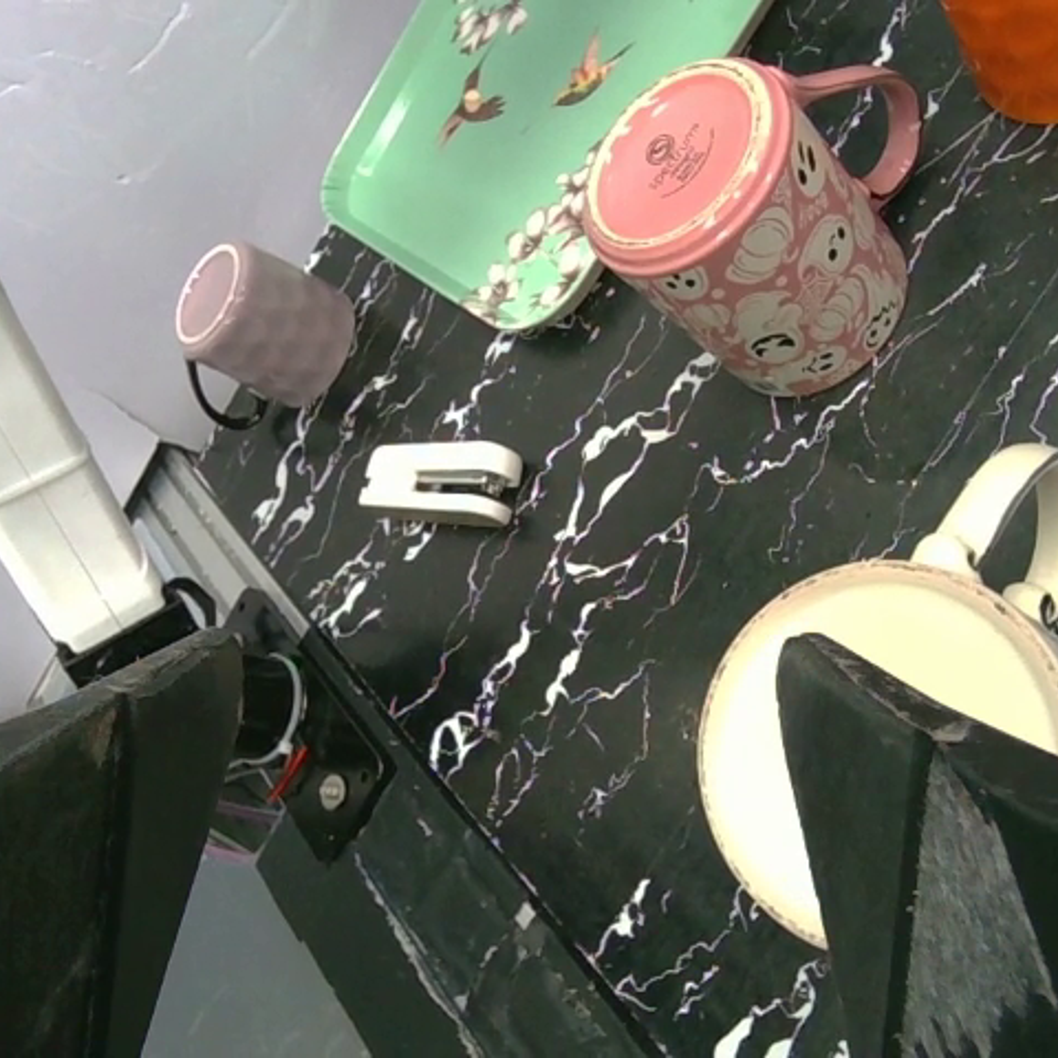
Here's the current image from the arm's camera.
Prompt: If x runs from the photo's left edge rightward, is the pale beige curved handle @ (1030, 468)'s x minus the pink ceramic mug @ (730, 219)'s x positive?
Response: yes

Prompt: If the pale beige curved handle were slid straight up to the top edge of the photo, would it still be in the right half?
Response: yes

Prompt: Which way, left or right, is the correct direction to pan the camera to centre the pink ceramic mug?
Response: right

